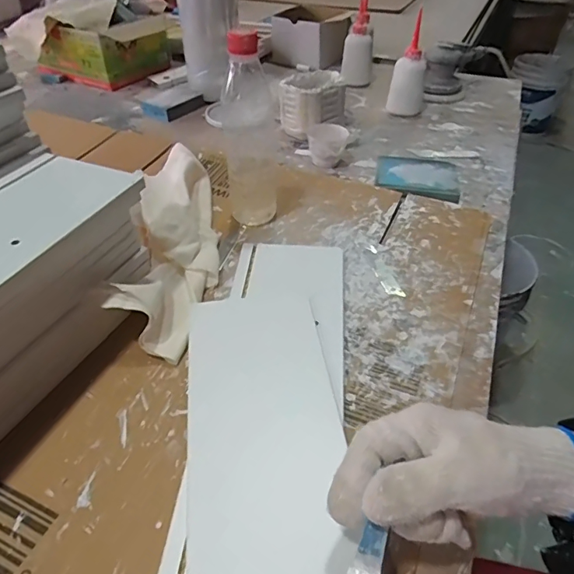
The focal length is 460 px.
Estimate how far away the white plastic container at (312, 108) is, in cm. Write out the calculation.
Endpoints: (303, 71), (303, 141)
Actual size ~ 11.9 cm
Size in pixels = 141 - 71 = 70 px
Distance = focal length * actual size / size in pixels = 460 * 11.9 / 70 = 78.2 cm
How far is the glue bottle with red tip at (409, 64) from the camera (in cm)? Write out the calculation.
Endpoints: (421, 8), (400, 116)
Actual size ~ 20.1 cm
Size in pixels = sqrt((421 - 400)**2 + (116 - 8)**2) = 110 px
Distance = focal length * actual size / size in pixels = 460 * 20.1 / 110 = 84.1 cm
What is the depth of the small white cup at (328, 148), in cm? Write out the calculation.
Endpoints: (328, 123), (328, 168)
Actual size ~ 7.1 cm
Size in pixels = 168 - 123 = 45 px
Distance = focal length * actual size / size in pixels = 460 * 7.1 / 45 = 72.6 cm
